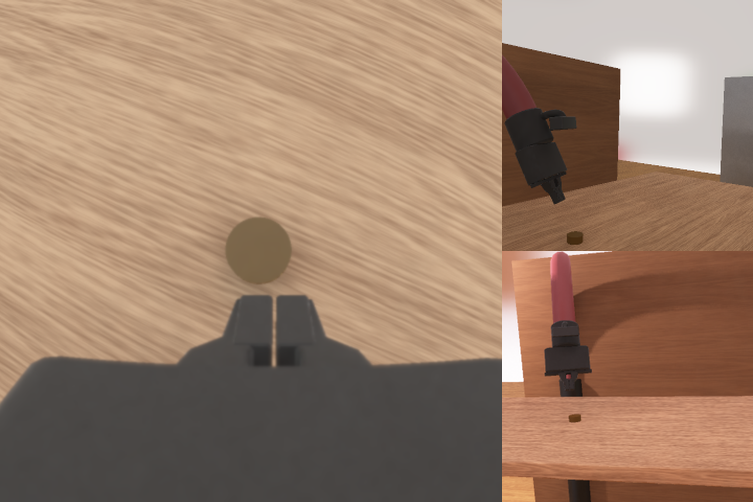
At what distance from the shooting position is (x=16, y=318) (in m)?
0.206

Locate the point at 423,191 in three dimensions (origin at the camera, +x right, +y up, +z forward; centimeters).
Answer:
(8.8, 3.1, 20.5)

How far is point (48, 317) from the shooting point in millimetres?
205

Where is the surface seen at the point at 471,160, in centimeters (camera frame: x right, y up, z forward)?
(11.9, 4.9, 20.6)

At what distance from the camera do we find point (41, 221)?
0.212 meters

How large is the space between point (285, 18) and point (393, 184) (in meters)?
0.116

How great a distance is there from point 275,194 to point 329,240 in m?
0.035

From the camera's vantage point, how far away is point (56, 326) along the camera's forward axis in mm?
205

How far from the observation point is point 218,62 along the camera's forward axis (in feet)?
0.720

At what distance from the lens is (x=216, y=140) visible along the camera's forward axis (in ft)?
0.700

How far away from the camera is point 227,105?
0.707 ft

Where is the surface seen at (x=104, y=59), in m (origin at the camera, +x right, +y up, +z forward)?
(-0.088, 0.112, 0.223)

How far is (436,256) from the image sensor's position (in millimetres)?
201

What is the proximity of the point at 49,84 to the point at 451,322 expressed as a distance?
0.262m

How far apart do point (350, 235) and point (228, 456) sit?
0.532 ft

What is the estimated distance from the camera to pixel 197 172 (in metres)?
0.211

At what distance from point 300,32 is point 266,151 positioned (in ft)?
0.255
